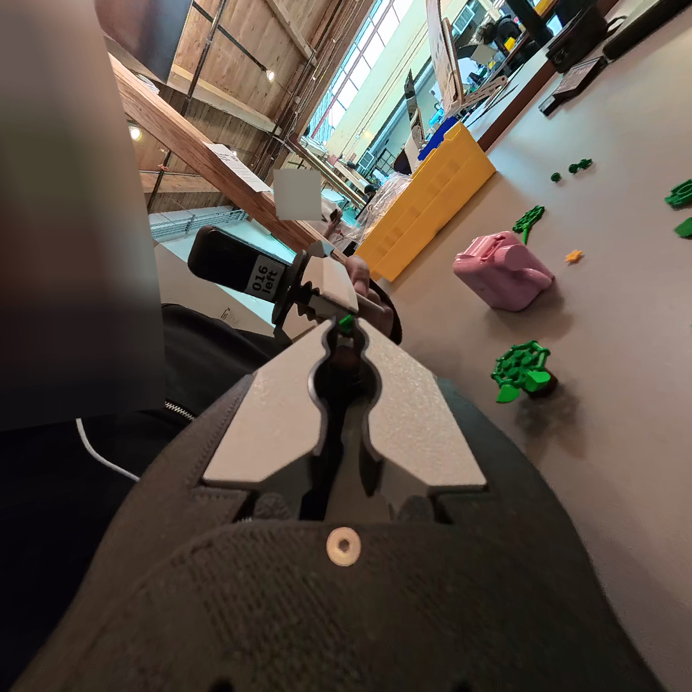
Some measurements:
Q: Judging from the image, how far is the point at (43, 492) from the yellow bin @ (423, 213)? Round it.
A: 60 centimetres
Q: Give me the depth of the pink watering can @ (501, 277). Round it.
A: 19 centimetres
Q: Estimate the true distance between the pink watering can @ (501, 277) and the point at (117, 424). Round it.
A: 31 centimetres
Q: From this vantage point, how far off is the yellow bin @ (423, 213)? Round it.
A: 54 centimetres
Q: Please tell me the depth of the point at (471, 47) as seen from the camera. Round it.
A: 355 centimetres
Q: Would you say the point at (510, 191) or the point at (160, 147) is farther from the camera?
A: the point at (160, 147)
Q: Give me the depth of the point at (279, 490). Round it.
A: 7 centimetres
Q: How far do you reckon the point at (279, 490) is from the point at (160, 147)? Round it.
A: 484 centimetres
